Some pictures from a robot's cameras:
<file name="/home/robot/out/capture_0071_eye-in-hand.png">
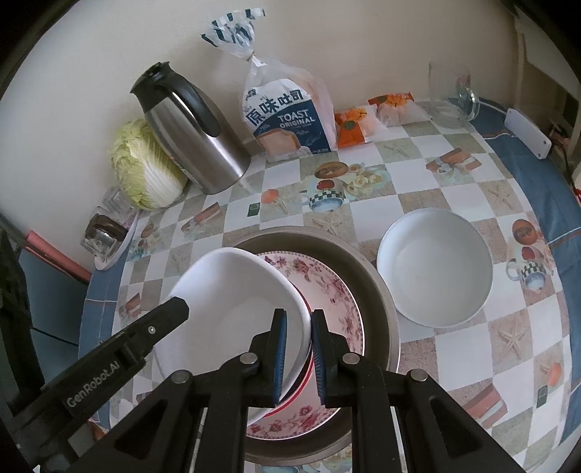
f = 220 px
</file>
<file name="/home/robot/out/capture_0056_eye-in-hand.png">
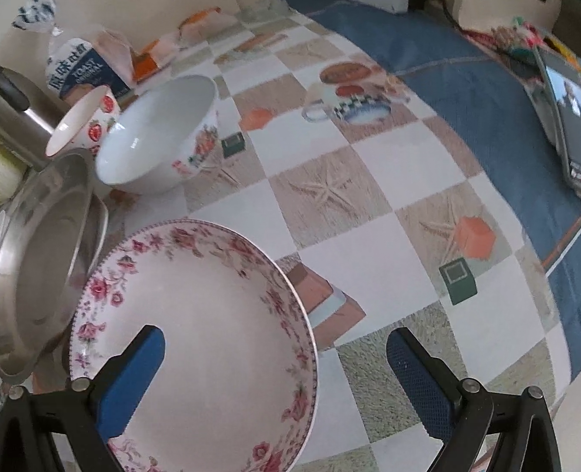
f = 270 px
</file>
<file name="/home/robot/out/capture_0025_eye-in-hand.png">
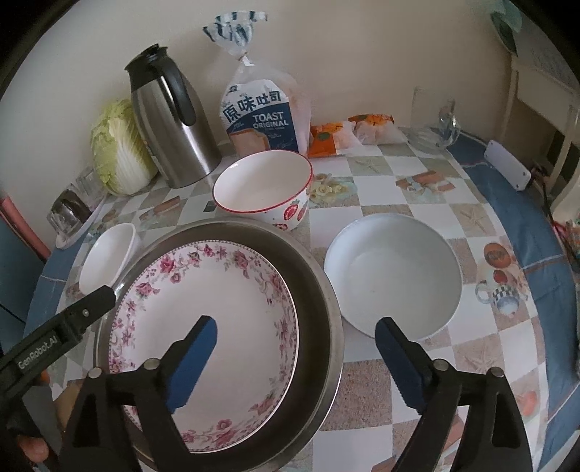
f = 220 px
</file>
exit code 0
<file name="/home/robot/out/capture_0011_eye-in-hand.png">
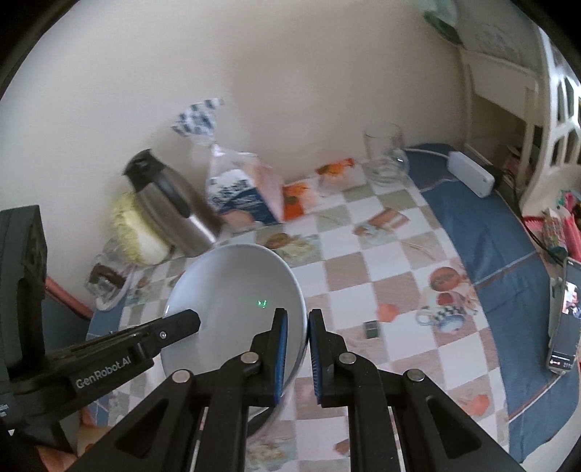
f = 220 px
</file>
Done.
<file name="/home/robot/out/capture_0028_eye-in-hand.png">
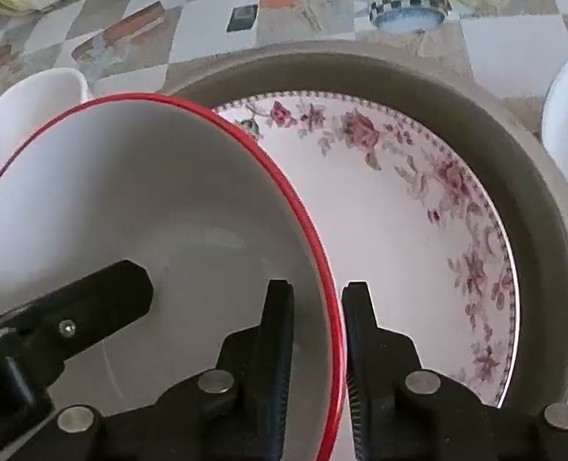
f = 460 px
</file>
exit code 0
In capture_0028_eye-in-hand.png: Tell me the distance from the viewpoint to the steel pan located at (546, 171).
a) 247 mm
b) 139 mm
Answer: b
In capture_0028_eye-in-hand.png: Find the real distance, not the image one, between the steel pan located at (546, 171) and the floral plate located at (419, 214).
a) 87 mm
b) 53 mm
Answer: b
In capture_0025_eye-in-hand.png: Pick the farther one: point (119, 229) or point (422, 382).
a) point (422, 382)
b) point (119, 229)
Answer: b
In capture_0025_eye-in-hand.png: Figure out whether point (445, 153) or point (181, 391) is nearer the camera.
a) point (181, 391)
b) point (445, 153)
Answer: a
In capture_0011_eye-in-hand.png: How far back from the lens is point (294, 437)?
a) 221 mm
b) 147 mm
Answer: a
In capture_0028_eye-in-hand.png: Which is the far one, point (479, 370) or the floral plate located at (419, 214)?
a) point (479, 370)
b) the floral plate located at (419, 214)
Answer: b
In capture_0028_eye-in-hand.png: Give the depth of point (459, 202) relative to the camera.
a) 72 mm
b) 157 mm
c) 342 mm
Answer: b
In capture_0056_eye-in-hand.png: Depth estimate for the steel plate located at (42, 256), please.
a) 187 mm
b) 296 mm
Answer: a
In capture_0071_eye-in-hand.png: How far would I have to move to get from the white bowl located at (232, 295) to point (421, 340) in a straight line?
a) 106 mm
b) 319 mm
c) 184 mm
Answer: c
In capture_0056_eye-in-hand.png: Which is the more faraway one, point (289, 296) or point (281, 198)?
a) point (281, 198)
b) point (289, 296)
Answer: a
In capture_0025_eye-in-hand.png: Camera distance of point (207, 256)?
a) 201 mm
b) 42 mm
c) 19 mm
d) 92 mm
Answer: a
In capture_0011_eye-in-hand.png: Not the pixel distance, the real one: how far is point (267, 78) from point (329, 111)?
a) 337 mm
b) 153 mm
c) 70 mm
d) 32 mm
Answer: b
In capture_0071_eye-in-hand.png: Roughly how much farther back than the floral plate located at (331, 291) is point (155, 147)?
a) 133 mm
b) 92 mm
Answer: a
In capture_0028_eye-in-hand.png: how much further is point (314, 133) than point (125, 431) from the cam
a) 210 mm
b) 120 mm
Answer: b
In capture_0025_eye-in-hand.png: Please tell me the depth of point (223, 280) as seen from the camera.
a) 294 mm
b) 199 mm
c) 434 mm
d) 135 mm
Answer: b
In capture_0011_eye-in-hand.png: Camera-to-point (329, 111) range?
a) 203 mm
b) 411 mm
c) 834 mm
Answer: b
